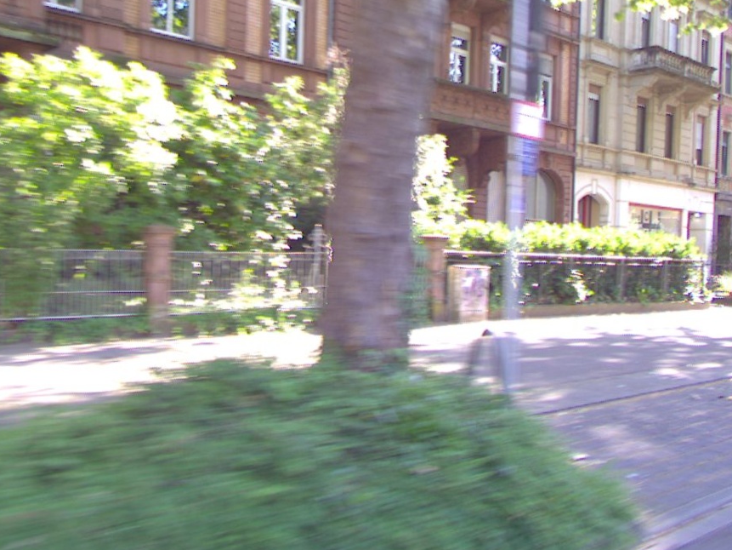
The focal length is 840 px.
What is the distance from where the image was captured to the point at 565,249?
1897 centimetres

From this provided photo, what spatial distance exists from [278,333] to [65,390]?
2.92 metres

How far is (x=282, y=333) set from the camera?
214 inches

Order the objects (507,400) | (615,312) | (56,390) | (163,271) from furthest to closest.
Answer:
(615,312), (163,271), (507,400), (56,390)

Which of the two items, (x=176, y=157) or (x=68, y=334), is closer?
(x=68, y=334)

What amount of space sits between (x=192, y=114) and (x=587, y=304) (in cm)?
1017

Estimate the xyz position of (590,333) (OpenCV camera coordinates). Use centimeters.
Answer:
(374, 95, 1483)

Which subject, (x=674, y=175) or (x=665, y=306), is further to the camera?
(x=674, y=175)

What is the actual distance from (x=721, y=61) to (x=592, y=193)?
11.0 metres

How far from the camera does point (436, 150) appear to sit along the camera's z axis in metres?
24.5

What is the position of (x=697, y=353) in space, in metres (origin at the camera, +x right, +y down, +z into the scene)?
(4.59, 1.05, 12.45)

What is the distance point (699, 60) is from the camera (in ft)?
113

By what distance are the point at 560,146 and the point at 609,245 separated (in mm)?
9697

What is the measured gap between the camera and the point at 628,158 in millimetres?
32667

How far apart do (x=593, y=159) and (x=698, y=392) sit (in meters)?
23.1

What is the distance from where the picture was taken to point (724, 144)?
3959 cm

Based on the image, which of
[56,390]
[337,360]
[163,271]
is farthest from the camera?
[163,271]

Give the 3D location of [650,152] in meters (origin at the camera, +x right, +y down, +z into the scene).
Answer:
(10.88, -4.55, 34.04)

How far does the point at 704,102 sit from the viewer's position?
3756 cm

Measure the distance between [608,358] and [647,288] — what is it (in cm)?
1046

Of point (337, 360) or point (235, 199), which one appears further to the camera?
point (235, 199)

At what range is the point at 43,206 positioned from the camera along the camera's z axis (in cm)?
994

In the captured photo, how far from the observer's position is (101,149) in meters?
12.4
